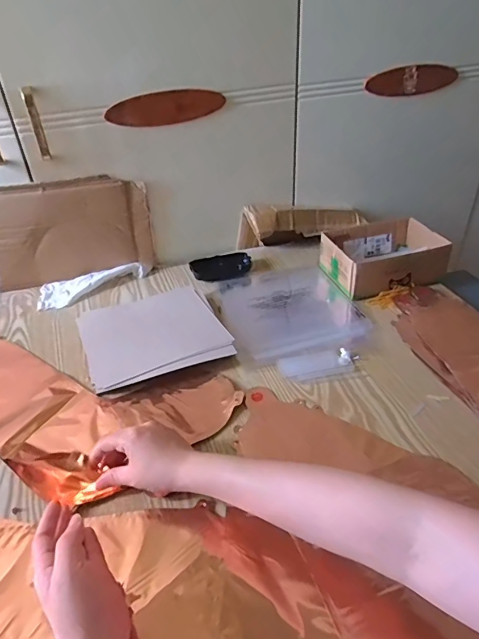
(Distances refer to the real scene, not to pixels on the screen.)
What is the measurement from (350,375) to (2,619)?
0.468 metres

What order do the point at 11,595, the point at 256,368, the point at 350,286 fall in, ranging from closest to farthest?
the point at 11,595 < the point at 256,368 < the point at 350,286

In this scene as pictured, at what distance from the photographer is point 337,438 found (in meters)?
0.539

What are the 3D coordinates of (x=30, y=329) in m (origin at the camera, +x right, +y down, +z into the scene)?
(-0.338, 0.017, 0.724)

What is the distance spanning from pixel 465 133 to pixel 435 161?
0.109 m

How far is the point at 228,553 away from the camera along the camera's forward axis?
43.1cm

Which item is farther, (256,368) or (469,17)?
(469,17)

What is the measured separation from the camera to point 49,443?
0.542 meters

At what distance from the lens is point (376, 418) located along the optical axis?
56.2 centimetres

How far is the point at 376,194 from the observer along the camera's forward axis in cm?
120.0

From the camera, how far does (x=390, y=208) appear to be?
4.016ft

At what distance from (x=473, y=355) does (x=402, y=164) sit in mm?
599

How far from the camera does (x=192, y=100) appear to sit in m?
0.738

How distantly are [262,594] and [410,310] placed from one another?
493mm

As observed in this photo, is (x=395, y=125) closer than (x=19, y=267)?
No

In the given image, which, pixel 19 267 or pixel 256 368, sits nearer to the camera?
pixel 256 368

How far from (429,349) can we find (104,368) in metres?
0.471

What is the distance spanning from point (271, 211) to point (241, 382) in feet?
1.279

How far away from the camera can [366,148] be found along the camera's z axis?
1.076 meters

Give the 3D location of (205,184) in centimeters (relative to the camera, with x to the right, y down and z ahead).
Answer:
(-6.6, -26.5, 88.0)

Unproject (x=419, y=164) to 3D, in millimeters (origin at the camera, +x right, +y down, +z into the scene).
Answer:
(419, -362, 1045)

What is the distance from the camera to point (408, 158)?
1044mm

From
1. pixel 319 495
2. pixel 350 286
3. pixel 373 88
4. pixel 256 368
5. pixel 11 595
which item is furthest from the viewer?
pixel 373 88
